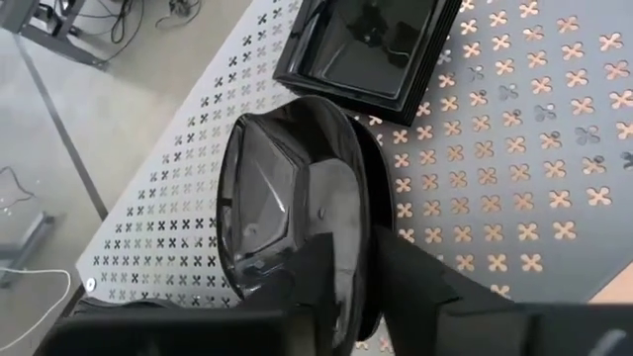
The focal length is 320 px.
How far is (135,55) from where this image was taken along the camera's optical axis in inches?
80.43

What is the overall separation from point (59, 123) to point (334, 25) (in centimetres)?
293.0

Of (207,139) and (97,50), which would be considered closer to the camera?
(207,139)

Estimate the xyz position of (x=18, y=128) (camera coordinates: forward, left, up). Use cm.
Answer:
(261.0, 247.4, 43.7)

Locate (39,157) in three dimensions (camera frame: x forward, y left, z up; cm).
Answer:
(237.6, 209.8, 17.6)

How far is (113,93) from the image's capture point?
2089 mm

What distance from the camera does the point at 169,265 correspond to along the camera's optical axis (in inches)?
8.07

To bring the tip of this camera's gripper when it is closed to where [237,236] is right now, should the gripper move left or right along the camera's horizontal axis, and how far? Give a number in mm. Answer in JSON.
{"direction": "left", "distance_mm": 45}

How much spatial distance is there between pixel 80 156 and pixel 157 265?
2449 mm

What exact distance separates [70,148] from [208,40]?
135.0 centimetres

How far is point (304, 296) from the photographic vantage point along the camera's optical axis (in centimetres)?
6.1

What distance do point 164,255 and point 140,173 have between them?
6.6cm

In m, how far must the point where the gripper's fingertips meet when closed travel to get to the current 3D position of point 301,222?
0.02

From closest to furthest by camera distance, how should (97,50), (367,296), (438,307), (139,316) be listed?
1. (139,316)
2. (438,307)
3. (367,296)
4. (97,50)

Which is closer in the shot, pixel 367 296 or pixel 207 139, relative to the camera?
pixel 367 296

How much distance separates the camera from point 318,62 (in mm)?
146

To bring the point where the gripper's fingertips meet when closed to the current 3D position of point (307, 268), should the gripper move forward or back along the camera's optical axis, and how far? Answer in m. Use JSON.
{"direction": "back", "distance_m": 0.036}

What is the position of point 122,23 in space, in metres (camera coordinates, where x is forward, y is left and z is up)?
(2.177, 1.352, 1.085)

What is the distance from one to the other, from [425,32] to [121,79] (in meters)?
2.44

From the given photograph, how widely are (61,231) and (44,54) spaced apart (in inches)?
63.13

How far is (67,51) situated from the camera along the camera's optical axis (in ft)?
6.57

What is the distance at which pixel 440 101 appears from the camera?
0.15m

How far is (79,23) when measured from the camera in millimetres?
2328

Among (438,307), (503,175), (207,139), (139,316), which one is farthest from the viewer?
(207,139)

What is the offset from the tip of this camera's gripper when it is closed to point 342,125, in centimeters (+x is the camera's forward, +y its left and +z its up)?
(0.6, 0.2, 3.9)

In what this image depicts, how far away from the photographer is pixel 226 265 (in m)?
0.14
